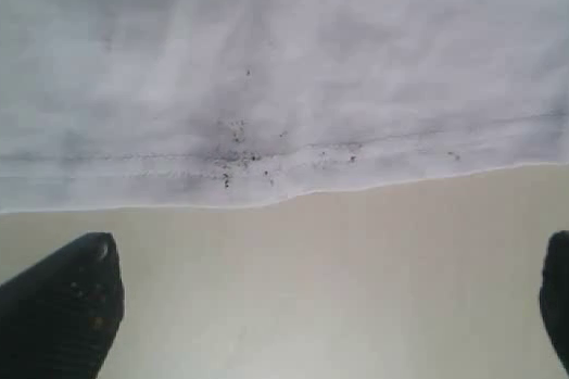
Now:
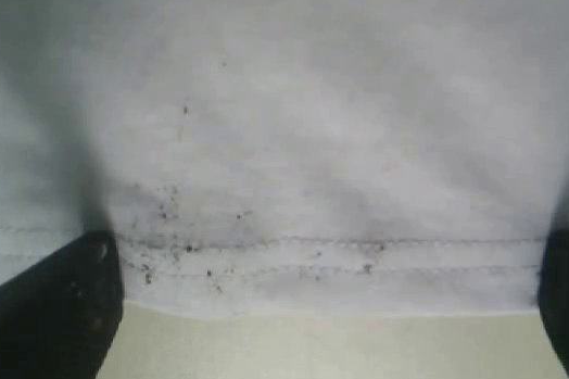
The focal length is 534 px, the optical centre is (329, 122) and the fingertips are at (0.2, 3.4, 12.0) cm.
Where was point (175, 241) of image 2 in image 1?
[244, 155]
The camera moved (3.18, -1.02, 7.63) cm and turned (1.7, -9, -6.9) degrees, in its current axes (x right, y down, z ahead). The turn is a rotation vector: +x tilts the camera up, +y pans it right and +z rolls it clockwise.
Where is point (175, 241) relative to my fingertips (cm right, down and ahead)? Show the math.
Match in image 1: (244, 155)
Lens distortion: small
With the camera's turn undone = (244, 155) rotated by (-1.7, 9, 6.9) degrees = (324, 165)
Disparity in x = 324 - 175 = 149 px
Pixels from centre = 324 - 329 = -5 px
Depth = (focal length * move right - pixels from centre * move ahead) / disparity = (534 * 3.18 - (-5) * 7.63) / 149 = (1698.12 - (-38.15)) / 149 = 1736.27 / 149 = 11.7 cm
Right of the camera = (x - centre x) * depth / focal length = (175 - 329) * 11.7 / 534 = -3.4 cm
Down from the camera = (y - centre y) * depth / focal length = (241 - 122) * 11.7 / 534 = 2.6 cm
From the fingertips = (right, down, depth) - fingertips = (-3.4, 2.6, 11.7) - (0.2, 3.4, 12.0) = (-3.6, -0.8, -0.3) cm
Between the fingers? maybe
